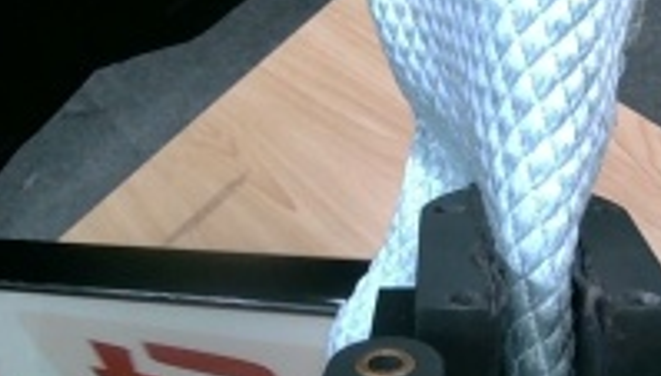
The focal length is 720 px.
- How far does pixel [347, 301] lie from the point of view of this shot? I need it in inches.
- About 4.3 inches
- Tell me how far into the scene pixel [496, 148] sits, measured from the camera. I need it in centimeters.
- About 8.4 centimeters
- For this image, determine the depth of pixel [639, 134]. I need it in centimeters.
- About 43.4 centimeters
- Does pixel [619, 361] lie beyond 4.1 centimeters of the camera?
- Yes
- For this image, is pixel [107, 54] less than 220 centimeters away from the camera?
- Yes
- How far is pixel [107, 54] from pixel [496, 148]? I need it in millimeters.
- About 1338 millimeters
